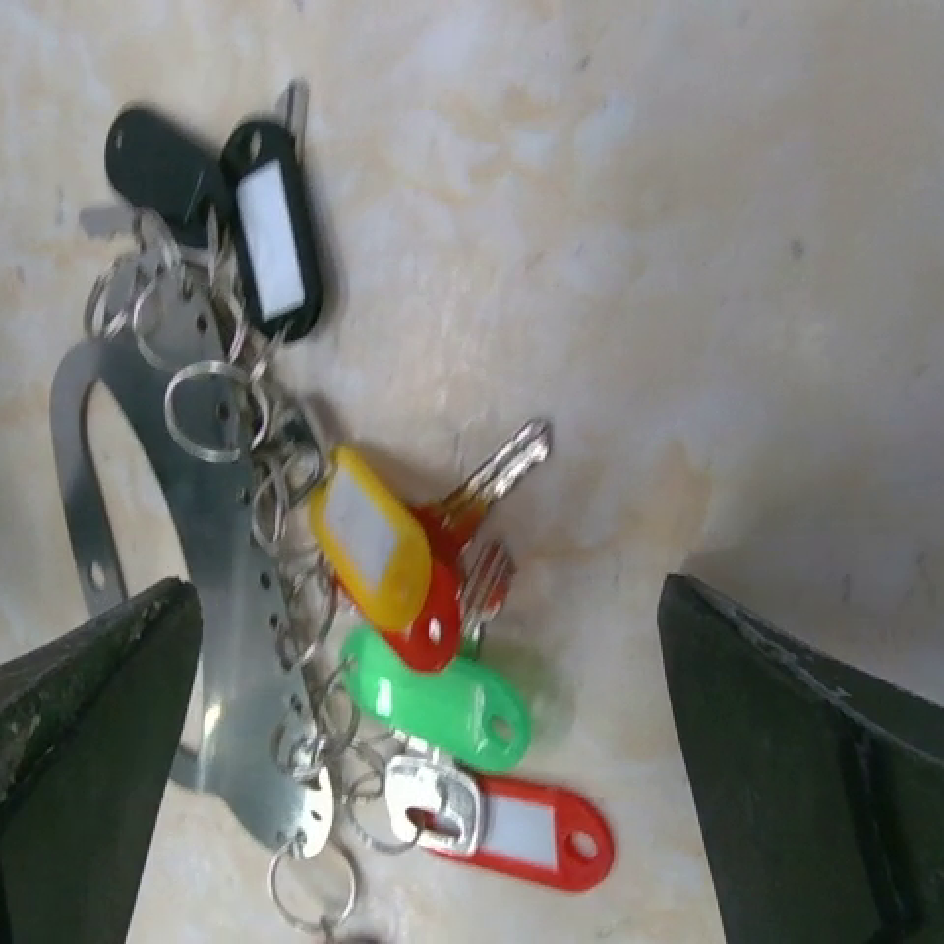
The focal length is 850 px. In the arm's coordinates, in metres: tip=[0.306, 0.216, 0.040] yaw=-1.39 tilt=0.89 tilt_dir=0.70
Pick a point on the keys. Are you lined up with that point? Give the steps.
Keys: at (445, 714)
Where the gripper would land if lowered straight down: (488, 571)
Gap right in the picture: about -0.008 m
Gap up in the picture: about -0.030 m
Picture right, in the arm's axes = (cos(yaw), sin(yaw)) = (cos(-1.39), sin(-1.39)) = (0.180, -0.984)
Picture up, in the arm's axes = (-sin(yaw), cos(yaw)) = (0.984, 0.180)
Move = gap right * picture right + gap up * picture up = -0.008 * (0.180, -0.984) + (-0.030) * (0.984, 0.180) = (-0.031, 0.002) m
Goal = tip + move = (0.306, 0.216) + (-0.031, 0.002) = (0.275, 0.218) m
Distance to move = sqrt((-0.031)^2 + 0.002^2) = 0.031 m
Lined up (within 0.02 m)? 0.031 >= 0.02, so no
